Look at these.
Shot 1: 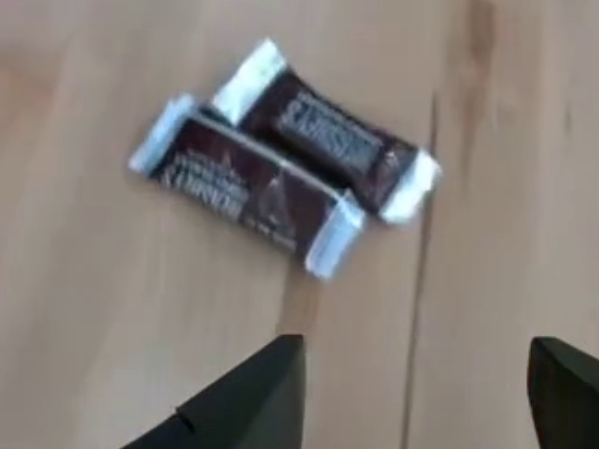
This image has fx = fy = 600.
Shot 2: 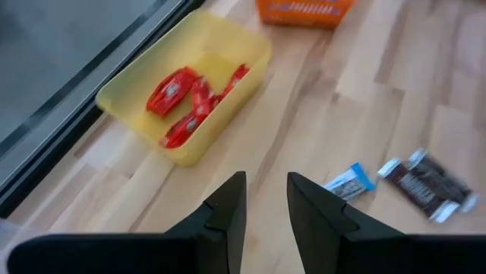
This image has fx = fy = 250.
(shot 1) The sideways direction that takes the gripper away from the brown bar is right.
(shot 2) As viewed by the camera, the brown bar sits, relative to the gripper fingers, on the right.
